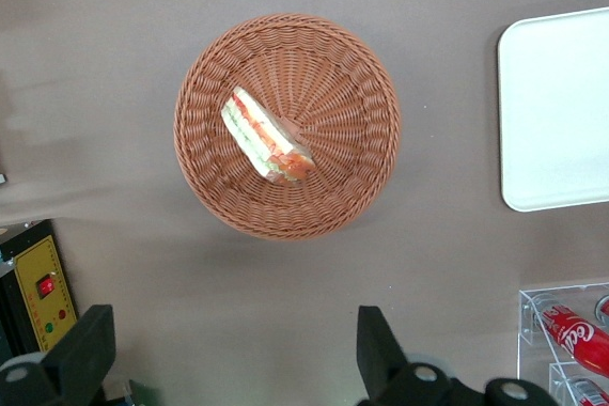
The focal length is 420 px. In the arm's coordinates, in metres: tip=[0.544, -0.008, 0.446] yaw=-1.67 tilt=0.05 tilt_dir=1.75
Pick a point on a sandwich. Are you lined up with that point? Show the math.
Sandwich: pixel (266, 136)
Spot straight below the gripper: (269, 177)
Error right in the picture ≈ -0.004 m
Error up in the picture ≈ 0.045 m
Picture right, in the arm's axes = (cos(yaw), sin(yaw)) = (cos(-1.67), sin(-1.67)) = (-0.099, -0.995)
Picture up, in the arm's axes = (-sin(yaw), cos(yaw)) = (0.995, -0.099)
Move = error right · picture right + error up · picture up = -0.004 · (-0.099, -0.995) + 0.045 · (0.995, -0.099) = (0.045, 0.000) m
Goal = tip + move = (0.544, -0.008) + (0.045, 0.000) = (0.589, -0.008) m
Length of the move = √(0.045² + 0.000²) = 0.045 m
Lined up (within 0.02 m)? 0.045 ≥ 0.02, so no
